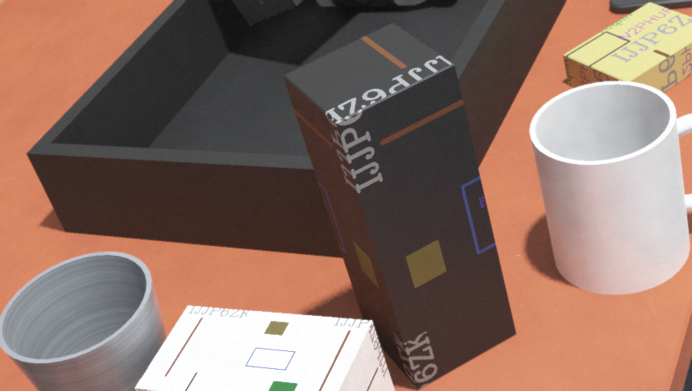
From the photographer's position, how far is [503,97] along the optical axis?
885 mm

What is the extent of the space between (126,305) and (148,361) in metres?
0.060

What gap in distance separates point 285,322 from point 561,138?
209 millimetres

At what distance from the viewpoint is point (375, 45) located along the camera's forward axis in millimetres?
634

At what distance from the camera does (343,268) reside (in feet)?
2.614

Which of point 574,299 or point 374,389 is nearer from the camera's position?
point 374,389

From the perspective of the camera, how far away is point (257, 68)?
1.039 m

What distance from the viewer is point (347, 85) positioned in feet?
1.995

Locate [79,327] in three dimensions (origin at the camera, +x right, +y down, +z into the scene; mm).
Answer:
(-160, 79, 723)

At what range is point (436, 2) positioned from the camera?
105.4 cm

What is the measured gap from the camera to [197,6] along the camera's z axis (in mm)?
1028

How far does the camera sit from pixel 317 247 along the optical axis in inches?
31.84

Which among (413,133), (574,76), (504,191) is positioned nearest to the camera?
(413,133)

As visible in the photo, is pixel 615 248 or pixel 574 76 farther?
pixel 574 76

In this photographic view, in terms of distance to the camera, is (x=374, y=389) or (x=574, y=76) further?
(x=574, y=76)

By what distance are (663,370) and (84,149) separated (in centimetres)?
43.0

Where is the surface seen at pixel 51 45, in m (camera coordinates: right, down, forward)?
(-0.292, -0.149, 1.190)

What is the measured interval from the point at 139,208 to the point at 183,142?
12.5cm

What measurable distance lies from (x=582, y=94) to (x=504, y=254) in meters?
0.116

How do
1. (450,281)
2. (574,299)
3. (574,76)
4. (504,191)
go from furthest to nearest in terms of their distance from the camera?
(574,76), (504,191), (574,299), (450,281)

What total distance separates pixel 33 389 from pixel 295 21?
452 mm

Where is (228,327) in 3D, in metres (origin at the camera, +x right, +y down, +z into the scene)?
(-0.065, 0.073, 0.659)

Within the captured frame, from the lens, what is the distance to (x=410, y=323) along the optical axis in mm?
665
